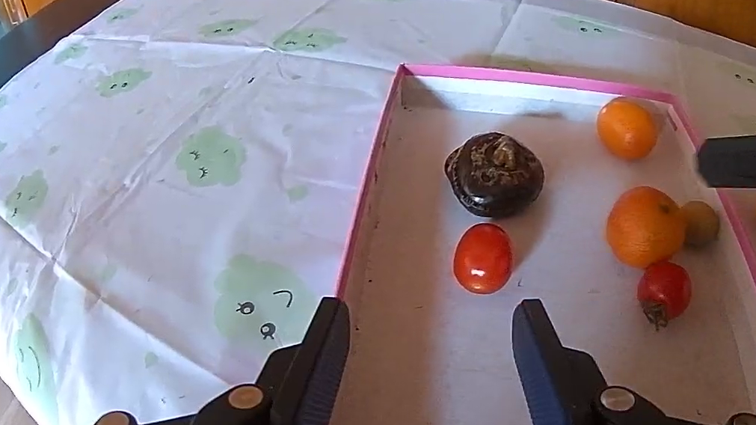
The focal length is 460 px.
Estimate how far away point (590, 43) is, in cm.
37.7
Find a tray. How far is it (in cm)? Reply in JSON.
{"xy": [373, 183], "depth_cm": 22.1}
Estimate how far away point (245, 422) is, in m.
0.07
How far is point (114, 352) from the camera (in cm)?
16.9
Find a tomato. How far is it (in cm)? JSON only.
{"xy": [483, 258], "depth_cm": 18.4}
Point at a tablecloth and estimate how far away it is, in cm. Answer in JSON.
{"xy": [171, 131], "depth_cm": 28.9}
